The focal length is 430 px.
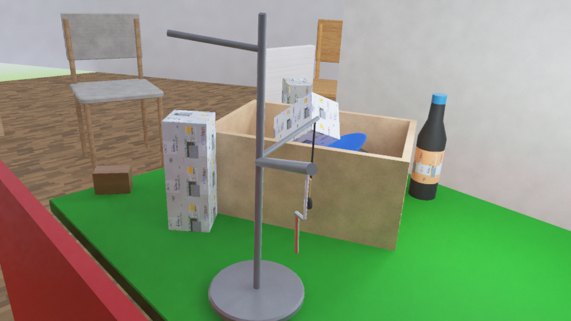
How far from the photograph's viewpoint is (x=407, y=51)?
4.069ft

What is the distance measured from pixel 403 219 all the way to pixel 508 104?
0.474 meters

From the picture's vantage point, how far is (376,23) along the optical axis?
129.1 cm

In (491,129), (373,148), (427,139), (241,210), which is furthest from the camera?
(491,129)

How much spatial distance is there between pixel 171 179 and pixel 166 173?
0.042ft

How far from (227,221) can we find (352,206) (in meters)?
0.244

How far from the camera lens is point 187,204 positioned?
0.761 meters

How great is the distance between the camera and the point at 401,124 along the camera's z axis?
3.011 ft

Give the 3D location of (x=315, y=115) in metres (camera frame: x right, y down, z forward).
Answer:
(0.056, -0.083, 0.790)

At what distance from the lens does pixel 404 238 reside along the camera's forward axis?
79.2 centimetres

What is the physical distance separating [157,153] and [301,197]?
2.171 metres

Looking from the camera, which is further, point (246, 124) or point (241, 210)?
point (246, 124)

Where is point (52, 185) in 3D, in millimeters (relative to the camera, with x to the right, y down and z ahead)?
(-1247, 131, 2277)

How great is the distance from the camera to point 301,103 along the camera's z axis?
0.823 meters

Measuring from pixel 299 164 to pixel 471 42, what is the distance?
879 millimetres

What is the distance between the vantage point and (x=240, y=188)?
2.661 ft

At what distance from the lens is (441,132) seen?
2.924ft

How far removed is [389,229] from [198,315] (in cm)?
35.1

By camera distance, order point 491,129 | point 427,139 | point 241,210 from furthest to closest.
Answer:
1. point 491,129
2. point 427,139
3. point 241,210

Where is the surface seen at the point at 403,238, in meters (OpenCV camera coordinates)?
(0.220, 0.145, 0.792)

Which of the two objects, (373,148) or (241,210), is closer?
(241,210)

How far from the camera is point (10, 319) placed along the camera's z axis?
1.377 meters

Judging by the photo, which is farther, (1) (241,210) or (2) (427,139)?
(2) (427,139)
